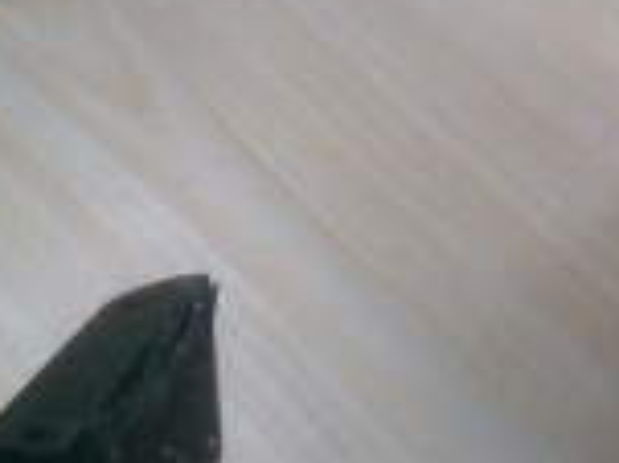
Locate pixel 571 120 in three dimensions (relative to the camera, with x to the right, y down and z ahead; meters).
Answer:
(0.062, -0.026, 0.206)

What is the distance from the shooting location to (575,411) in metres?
0.16

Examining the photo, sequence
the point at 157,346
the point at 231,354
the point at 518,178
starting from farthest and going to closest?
1. the point at 518,178
2. the point at 231,354
3. the point at 157,346

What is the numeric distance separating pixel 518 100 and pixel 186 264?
89mm

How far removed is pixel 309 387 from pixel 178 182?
0.05m

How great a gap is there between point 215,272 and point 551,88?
9.6 centimetres

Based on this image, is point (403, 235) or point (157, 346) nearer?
point (157, 346)

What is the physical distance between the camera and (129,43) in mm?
202

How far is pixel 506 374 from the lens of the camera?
0.16m

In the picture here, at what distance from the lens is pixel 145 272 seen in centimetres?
16.9

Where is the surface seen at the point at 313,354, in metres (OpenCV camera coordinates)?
(0.001, 0.022, 0.162)

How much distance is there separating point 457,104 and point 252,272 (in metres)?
0.07

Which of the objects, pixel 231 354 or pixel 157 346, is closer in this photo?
pixel 157 346

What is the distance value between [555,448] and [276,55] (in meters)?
0.11

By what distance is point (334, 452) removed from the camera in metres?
0.15

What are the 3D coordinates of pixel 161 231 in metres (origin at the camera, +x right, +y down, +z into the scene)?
(-0.027, 0.000, 0.175)

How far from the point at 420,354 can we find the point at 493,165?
0.05 m

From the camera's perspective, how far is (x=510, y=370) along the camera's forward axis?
0.540 ft

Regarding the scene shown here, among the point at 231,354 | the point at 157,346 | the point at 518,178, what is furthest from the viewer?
the point at 518,178

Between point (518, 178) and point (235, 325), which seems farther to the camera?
point (518, 178)

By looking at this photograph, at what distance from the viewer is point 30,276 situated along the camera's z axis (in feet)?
0.54

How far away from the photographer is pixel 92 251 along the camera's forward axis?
6.69 inches

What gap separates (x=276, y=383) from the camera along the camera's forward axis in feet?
0.52
